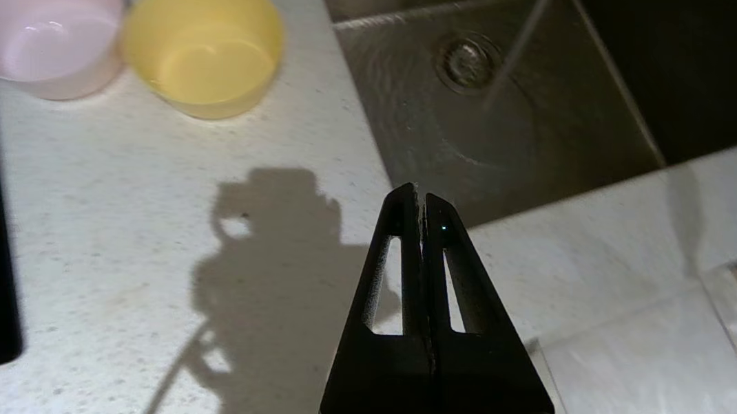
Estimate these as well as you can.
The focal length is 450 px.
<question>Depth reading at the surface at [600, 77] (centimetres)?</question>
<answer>73.9</answer>
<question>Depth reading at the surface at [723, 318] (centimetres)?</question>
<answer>132.0</answer>
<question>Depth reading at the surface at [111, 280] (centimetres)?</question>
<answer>32.7</answer>
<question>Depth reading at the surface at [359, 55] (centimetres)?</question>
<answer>69.9</answer>
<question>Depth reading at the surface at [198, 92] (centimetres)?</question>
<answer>38.3</answer>
